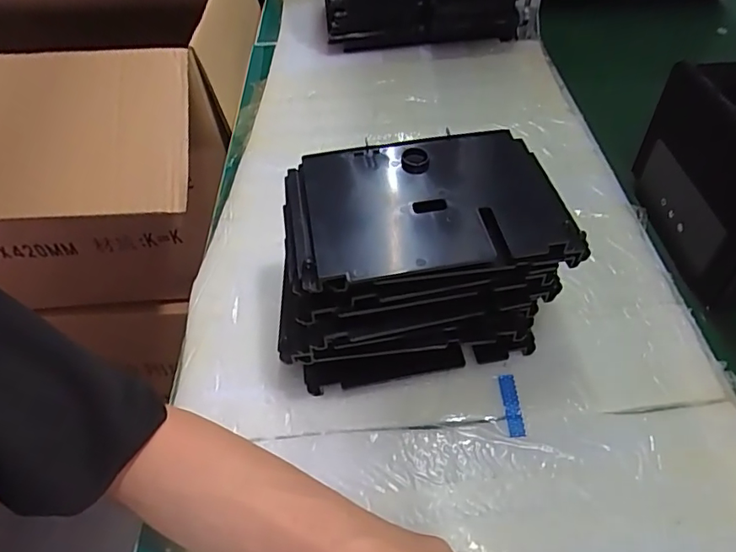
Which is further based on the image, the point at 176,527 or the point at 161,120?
the point at 161,120

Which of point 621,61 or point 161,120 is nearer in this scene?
point 161,120

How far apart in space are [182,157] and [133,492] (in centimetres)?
34.8

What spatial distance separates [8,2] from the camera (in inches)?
36.69

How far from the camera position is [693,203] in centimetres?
44.6

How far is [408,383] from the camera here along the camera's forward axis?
400 millimetres

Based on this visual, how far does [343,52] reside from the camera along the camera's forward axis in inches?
30.31

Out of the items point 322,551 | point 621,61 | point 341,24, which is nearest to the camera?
point 322,551

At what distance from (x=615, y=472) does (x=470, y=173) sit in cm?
23.1

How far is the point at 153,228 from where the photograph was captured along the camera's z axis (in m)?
0.762

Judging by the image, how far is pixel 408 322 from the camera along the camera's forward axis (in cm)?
34.9

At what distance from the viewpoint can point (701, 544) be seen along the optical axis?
30.5cm

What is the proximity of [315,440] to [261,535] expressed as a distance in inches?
3.56

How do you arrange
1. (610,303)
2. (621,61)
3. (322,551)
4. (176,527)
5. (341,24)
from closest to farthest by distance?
(322,551), (176,527), (610,303), (341,24), (621,61)

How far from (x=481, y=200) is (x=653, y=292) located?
0.200 meters

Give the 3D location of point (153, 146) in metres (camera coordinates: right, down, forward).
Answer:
(-0.231, -0.141, 0.578)

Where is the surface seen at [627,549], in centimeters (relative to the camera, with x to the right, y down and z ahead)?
(16.0, 16.9, 30.8)

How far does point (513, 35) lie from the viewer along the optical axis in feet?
2.465

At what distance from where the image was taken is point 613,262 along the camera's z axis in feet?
1.506

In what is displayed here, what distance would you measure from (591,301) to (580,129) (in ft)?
0.849

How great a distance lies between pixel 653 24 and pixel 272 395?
0.886 m

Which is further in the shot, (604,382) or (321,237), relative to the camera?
(604,382)

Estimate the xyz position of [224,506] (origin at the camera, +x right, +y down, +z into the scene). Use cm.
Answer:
(-8.2, 13.3, 30.8)
